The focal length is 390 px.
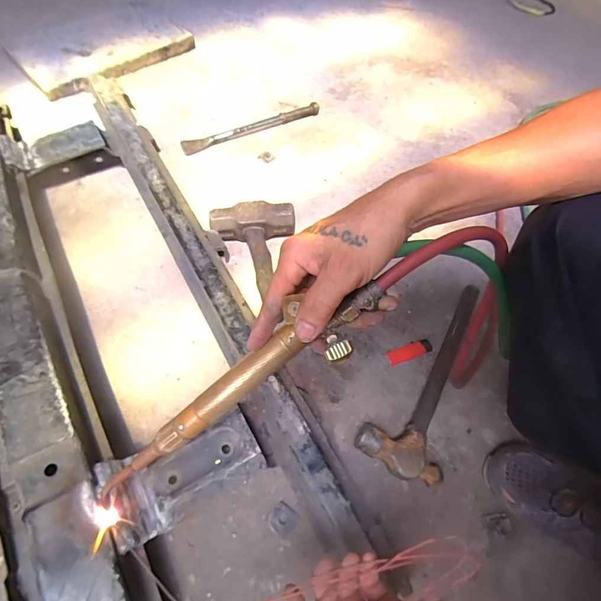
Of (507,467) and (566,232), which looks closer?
(566,232)

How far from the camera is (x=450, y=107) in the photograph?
3.428 ft

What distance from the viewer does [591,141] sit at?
0.277 metres

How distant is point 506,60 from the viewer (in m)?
1.207

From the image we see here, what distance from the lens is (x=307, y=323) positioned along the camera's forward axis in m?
0.283

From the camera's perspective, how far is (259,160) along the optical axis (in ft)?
2.943

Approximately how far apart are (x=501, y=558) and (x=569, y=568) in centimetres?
7.7

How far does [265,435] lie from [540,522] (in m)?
0.361

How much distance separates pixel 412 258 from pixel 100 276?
0.608 m

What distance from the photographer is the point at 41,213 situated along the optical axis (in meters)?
0.780

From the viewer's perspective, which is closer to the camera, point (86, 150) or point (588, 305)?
point (588, 305)

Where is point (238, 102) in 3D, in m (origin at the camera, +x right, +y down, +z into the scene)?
(-0.164, -0.525, 1.045)

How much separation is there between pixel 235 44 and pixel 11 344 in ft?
3.479

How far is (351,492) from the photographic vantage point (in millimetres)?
491

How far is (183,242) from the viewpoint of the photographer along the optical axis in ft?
2.170

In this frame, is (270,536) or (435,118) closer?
(270,536)

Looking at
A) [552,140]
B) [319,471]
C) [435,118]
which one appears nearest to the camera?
[552,140]

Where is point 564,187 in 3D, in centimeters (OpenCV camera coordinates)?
(19.7, -8.4, 29.3)

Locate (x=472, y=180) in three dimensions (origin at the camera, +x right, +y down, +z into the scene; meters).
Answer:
(0.126, -0.088, 0.288)

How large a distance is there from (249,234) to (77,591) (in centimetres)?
55.2

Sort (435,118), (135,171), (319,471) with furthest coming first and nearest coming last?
(435,118) > (135,171) > (319,471)

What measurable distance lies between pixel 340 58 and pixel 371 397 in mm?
981

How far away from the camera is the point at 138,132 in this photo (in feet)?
2.661
